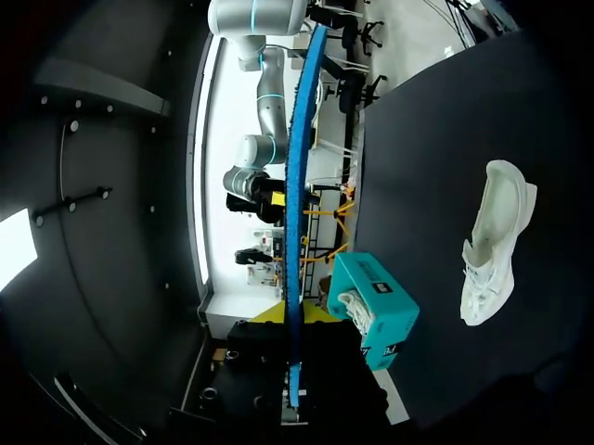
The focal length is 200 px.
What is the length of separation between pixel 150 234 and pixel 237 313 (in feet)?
6.948

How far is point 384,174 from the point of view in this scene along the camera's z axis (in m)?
0.685

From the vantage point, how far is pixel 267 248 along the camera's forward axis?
135.58 inches

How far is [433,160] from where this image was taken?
0.405 meters

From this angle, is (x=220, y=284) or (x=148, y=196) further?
(x=220, y=284)

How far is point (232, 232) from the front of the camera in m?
3.369

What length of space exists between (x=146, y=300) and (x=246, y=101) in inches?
143.89

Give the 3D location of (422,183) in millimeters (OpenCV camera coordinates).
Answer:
(363, -126, 462)

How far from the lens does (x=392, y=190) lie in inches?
25.12

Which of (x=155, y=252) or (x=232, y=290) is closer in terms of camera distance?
(x=155, y=252)

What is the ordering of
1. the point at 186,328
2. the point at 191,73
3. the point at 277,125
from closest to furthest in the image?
the point at 277,125, the point at 191,73, the point at 186,328

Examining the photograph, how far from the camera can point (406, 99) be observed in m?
0.478

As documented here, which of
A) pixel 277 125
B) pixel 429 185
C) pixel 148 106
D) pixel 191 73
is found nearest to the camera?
pixel 429 185

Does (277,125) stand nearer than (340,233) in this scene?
Yes

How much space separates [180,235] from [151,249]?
595 mm

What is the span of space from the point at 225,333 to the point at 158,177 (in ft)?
10.411

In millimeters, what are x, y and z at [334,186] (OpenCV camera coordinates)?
(615, -634, 2969)

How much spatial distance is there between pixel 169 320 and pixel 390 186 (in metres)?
3.976

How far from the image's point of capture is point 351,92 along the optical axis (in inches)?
70.21

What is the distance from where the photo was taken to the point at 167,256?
300.2 centimetres

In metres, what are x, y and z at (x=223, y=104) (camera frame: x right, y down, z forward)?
(-1.216, -2.089, 2.683)

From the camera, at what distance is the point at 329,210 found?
3299 millimetres

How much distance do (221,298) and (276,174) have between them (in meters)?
2.676
